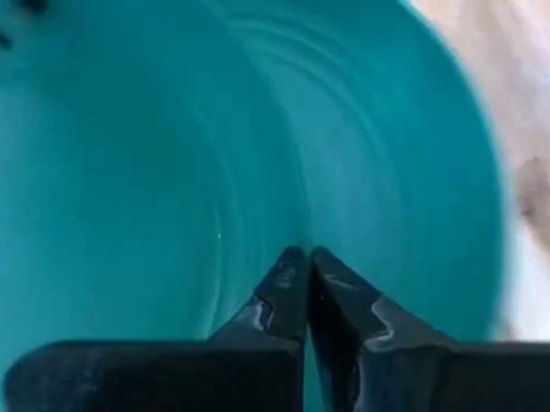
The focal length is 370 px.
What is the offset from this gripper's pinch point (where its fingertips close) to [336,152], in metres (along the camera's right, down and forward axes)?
(0.017, -0.039, 0.041)

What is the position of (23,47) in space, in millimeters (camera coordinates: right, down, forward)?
(-100, -63, 144)

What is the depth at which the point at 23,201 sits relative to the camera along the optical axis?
0.465ft

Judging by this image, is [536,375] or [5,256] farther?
[5,256]

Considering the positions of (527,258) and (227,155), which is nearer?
(227,155)

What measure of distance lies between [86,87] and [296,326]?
12.9 centimetres

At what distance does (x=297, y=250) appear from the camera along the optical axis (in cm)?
10.8

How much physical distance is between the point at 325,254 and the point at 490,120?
12.0 centimetres

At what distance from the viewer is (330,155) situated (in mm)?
150

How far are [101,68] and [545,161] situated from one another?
0.190 m

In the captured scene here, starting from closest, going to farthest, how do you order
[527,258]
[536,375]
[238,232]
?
[536,375]
[238,232]
[527,258]

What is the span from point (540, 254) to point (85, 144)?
192 mm

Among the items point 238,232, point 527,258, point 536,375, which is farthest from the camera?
point 527,258

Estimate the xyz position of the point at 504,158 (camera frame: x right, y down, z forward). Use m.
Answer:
(0.102, -0.021, 0.167)

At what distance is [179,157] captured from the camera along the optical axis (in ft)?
0.449

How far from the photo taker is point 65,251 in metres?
0.137

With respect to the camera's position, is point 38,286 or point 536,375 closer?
point 536,375

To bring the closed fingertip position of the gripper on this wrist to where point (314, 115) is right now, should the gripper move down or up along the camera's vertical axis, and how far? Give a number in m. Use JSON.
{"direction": "up", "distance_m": 0.054}

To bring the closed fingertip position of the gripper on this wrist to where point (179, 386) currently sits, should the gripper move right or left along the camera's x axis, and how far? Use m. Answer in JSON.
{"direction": "left", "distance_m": 0.017}

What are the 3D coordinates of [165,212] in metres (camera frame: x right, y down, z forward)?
(-0.040, 0.002, 0.136)

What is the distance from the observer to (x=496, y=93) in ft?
0.566

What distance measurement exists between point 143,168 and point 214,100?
3.7 centimetres

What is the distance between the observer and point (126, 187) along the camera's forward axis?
0.139m

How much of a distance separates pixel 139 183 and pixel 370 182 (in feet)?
0.294

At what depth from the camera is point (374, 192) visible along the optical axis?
14.9 cm

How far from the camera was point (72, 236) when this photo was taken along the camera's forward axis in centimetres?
13.8

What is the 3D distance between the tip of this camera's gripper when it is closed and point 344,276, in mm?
24
